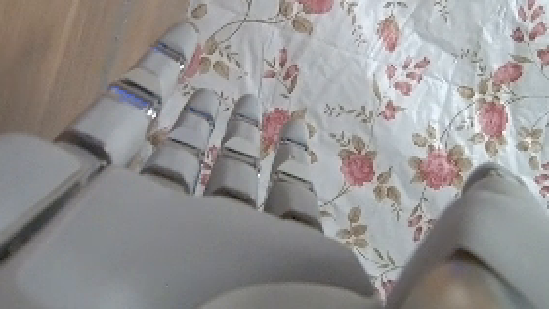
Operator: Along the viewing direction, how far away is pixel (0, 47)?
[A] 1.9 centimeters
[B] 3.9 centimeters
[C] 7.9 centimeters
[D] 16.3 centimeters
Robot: [D] 16.3 centimeters
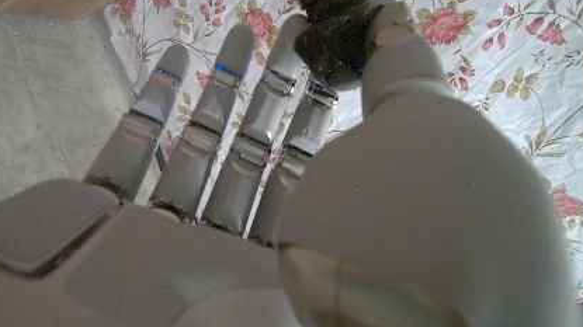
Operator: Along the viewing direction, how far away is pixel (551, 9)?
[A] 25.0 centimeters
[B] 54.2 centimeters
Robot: [B] 54.2 centimeters
